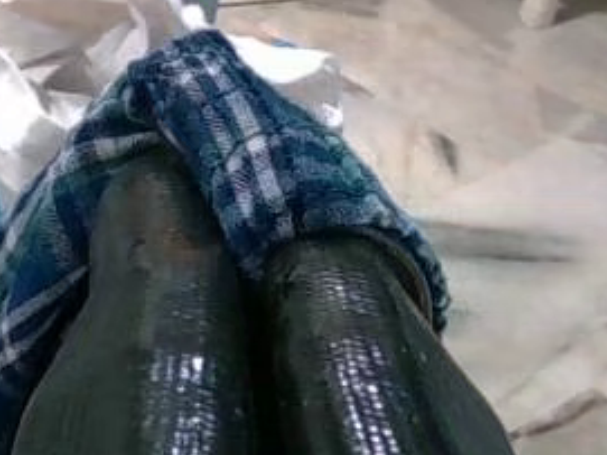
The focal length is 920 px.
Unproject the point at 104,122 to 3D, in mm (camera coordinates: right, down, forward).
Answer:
(-21, -11, 96)

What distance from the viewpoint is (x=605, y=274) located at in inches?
57.23

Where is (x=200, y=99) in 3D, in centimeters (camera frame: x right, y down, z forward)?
(-1.0, -1.2, 8.4)

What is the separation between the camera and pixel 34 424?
2.50 inches

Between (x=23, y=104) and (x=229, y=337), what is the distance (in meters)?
0.346

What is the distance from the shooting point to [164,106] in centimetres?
8.8

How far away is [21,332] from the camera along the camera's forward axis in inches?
3.87

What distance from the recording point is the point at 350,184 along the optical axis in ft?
0.257

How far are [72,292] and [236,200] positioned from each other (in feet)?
0.099

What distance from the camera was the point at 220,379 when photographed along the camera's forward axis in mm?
63

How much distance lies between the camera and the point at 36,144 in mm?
375

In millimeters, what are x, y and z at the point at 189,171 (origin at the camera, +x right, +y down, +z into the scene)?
(-11, -5, 84)

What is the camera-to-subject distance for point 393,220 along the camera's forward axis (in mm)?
80

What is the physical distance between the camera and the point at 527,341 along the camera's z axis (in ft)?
4.314

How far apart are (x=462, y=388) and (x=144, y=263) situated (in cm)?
2.5
